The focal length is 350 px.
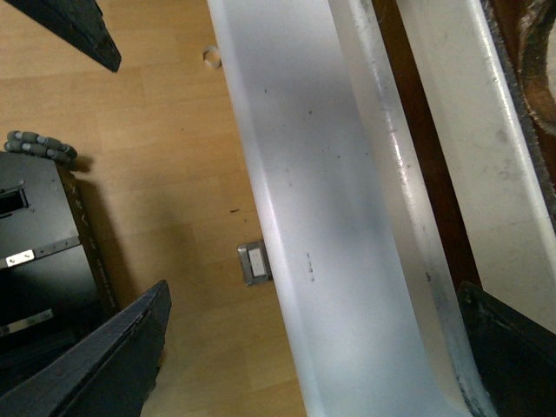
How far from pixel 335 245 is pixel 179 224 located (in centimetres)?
77.9

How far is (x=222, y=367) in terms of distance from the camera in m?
0.936

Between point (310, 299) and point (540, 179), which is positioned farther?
point (310, 299)

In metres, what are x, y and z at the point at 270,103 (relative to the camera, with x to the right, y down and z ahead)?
(-0.006, -0.083, 0.264)

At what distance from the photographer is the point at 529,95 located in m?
0.089

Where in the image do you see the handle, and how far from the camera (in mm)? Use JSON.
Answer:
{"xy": [390, 130], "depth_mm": 100}

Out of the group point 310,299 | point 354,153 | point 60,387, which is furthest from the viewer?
point 354,153

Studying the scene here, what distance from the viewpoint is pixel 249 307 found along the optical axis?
967 mm

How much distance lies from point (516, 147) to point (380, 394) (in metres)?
0.212

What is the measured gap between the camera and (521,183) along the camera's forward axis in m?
0.089

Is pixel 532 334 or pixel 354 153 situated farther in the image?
pixel 354 153

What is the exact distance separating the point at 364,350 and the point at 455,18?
0.213 metres

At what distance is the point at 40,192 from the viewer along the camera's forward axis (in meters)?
0.755

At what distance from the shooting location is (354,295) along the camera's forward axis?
250 millimetres

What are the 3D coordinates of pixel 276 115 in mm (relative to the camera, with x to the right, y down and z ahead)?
(-1, -74, 264)

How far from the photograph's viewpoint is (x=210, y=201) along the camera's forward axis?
3.239ft

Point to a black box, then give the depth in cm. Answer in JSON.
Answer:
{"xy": [43, 244], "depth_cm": 73.9}

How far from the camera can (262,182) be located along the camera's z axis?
254 mm

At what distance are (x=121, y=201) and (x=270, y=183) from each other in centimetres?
81.0
